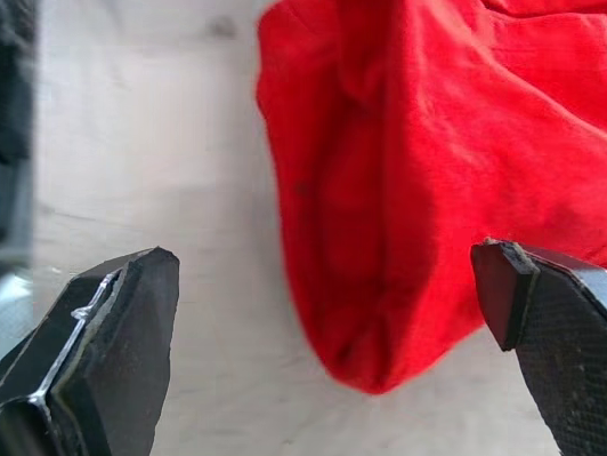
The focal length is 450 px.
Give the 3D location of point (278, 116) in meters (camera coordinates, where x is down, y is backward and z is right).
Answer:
(-0.037, -0.145, -0.008)

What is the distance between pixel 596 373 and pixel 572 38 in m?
0.131

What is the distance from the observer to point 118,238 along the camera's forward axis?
0.133 m

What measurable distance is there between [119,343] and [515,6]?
0.176 m

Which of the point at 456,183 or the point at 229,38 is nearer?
the point at 456,183

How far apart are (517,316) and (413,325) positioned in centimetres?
3.2

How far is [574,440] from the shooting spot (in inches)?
2.93

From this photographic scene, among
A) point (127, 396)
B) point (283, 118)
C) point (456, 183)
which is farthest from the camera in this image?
point (283, 118)

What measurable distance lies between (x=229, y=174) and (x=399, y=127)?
5.6 cm

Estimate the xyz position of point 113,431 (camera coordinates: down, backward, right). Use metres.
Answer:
(0.029, -0.065, -0.028)

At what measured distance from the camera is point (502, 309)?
9.0 cm

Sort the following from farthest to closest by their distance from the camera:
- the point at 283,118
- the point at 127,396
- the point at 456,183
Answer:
1. the point at 283,118
2. the point at 456,183
3. the point at 127,396

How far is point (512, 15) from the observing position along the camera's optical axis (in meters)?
0.163

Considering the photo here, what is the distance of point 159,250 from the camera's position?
0.092 m

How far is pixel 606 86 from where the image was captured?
0.488 feet

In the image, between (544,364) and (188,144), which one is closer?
(544,364)

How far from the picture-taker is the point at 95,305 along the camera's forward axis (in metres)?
0.068

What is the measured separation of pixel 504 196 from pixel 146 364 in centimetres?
9.5

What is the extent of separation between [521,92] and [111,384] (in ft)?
0.425

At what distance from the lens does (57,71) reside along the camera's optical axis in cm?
14.2

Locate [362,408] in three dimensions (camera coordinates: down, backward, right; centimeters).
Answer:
(5.0, -12.7, 1.6)

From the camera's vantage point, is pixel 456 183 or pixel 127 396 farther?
pixel 456 183

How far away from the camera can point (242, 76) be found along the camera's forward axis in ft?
0.499
